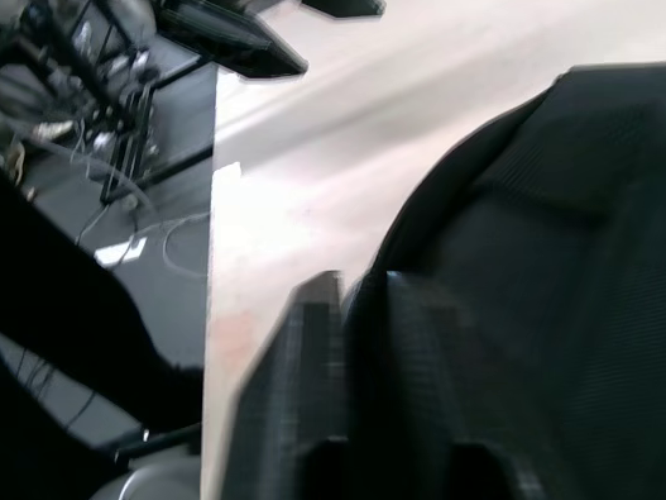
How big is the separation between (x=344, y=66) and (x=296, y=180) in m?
0.13

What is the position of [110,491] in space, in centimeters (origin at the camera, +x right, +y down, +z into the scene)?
(-18.8, 20.4, 41.7)

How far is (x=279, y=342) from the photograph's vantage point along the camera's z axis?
2.84 inches

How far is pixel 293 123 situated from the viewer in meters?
0.36

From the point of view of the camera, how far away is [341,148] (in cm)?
31.8

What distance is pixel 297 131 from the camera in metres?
0.35

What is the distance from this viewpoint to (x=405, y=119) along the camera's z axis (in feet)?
1.02

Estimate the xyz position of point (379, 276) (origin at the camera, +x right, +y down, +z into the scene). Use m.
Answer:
(0.009, 0.005, 0.094)

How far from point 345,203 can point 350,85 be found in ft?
0.41

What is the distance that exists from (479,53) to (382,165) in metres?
0.11

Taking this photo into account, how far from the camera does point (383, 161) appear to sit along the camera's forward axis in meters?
0.29

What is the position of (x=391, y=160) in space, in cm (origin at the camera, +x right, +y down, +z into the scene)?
(3.4, -5.3, 29.2)

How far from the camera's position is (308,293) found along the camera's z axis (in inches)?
3.28

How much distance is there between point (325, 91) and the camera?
0.38 m

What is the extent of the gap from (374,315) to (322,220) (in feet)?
0.64

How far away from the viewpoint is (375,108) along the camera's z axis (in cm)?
33.2
